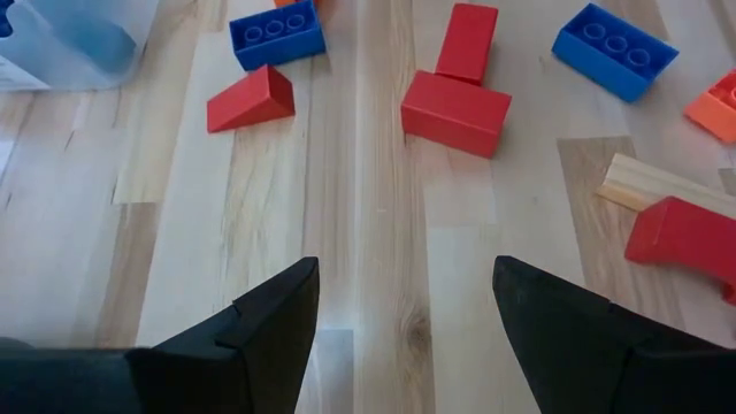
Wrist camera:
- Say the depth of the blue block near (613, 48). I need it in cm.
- 24.1 centimeters
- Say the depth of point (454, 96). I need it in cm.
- 22.3 centimeters
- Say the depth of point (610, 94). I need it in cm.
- 24.7 centimeters
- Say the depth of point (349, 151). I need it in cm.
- 25.1 centimeters
